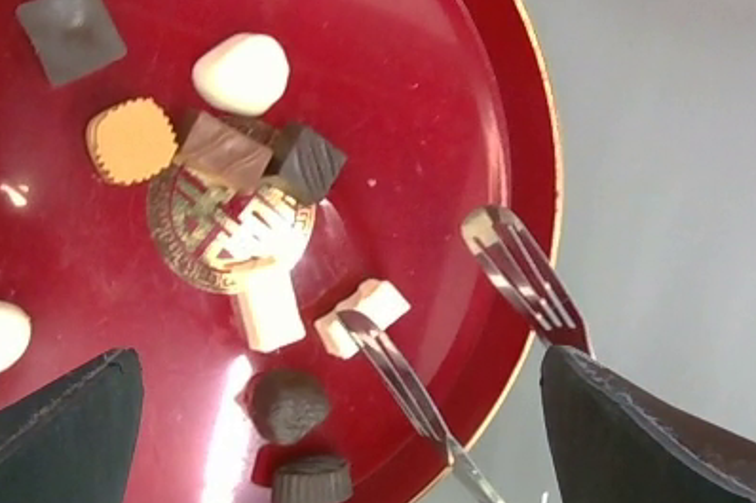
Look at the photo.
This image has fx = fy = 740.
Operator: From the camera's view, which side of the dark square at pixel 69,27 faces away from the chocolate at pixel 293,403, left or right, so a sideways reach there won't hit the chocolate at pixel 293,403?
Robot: Left.
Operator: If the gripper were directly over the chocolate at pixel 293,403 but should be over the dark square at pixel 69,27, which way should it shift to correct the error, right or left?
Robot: Left.
